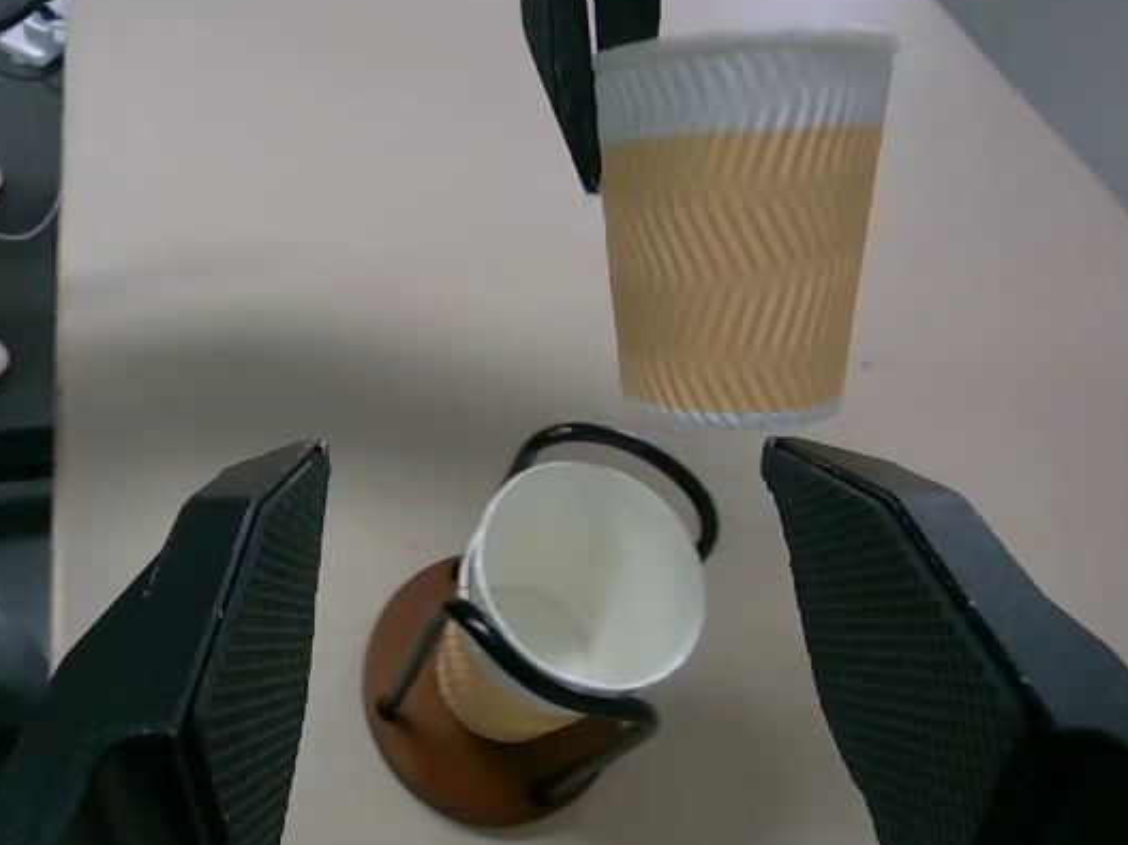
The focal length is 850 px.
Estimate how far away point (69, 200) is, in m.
0.434
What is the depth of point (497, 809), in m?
0.308
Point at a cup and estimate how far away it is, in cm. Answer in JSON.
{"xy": [741, 137], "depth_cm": 17.5}
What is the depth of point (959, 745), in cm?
6.5
